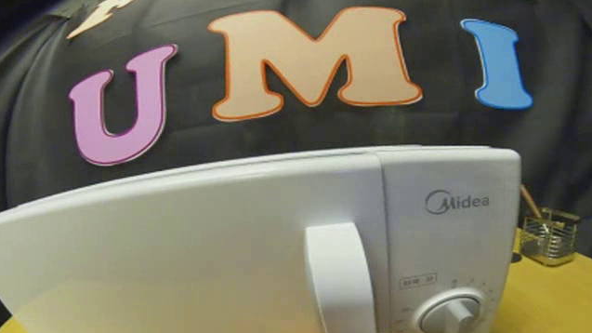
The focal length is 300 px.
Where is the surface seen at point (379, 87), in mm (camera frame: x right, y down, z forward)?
(134, -158, 482)

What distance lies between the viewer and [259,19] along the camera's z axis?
481mm

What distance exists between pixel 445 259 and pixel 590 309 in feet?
1.03

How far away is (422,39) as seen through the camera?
0.46 meters

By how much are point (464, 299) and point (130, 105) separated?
621 mm

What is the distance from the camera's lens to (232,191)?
126 mm

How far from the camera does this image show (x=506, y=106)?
43.7 centimetres

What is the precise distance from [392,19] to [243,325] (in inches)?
21.70

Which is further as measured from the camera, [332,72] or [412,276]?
[332,72]

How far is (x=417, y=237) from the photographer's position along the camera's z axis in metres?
0.12

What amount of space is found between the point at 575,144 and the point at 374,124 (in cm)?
43.6

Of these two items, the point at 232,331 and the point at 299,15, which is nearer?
the point at 232,331

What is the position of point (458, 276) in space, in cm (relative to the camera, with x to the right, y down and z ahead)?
(8.2, 6.1, 12.4)

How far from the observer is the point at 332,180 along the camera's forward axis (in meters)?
0.12

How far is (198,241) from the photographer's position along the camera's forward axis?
13.0cm

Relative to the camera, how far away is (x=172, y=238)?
0.432ft

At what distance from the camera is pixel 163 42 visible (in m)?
0.50

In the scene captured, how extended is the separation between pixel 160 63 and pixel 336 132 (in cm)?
37.4

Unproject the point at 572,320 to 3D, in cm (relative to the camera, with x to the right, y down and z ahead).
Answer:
(30.8, 18.0, 17.9)

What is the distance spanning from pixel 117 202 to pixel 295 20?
0.48m

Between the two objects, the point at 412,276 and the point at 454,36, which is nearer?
the point at 412,276
